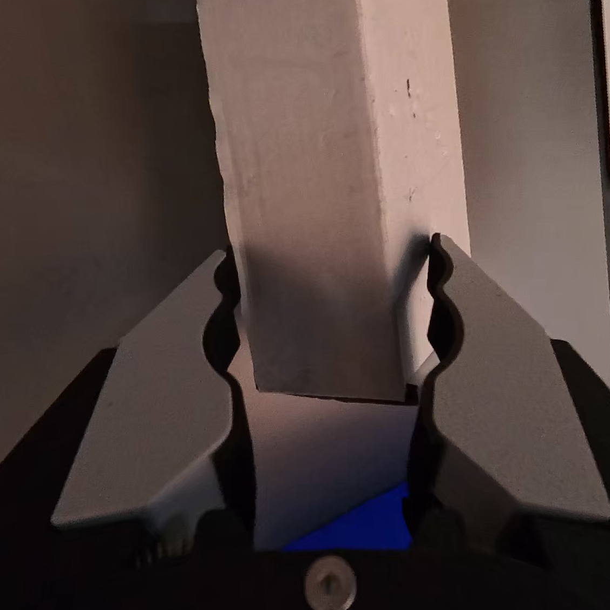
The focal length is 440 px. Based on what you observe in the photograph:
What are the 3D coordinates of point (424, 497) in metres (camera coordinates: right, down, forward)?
(0.064, 0.098, 0.227)

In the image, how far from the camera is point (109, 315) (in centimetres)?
17.6

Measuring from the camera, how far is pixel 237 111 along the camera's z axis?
0.412ft

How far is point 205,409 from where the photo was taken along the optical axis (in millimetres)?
80

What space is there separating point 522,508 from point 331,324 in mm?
73

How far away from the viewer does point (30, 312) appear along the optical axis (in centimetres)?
16.4

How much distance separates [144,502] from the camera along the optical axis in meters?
0.066

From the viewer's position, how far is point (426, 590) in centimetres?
5.1

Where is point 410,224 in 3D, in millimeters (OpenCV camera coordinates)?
(33, -25, 127)

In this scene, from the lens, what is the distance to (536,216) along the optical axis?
291mm

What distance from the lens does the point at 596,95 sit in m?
0.313

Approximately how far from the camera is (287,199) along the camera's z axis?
124 millimetres

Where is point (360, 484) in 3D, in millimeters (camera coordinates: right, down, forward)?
(32, 95, 240)
